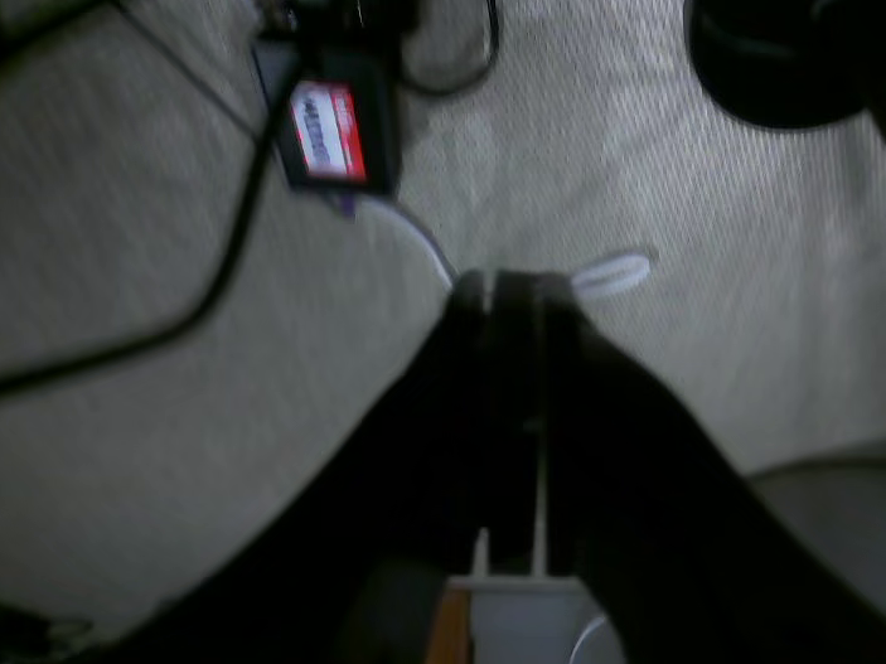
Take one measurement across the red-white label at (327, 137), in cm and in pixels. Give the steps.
True span ≈ 7.9 cm
Edge pixels: (317, 82), (336, 178)
Apparent span = sqrt((336 - 317)^2 + (178 - 82)^2) = 98 px
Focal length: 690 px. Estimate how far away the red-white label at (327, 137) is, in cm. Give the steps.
Distance from the camera = focal length * true span / apparent span = 690 * 7.9 / 98 = 55.6 cm
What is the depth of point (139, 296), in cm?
84.1
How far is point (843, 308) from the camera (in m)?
0.862
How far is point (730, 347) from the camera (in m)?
0.920
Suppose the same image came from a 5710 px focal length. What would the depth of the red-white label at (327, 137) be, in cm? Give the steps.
Distance from the camera = focal length * true span / apparent span = 5710 * 7.9 / 98 = 460.3 cm
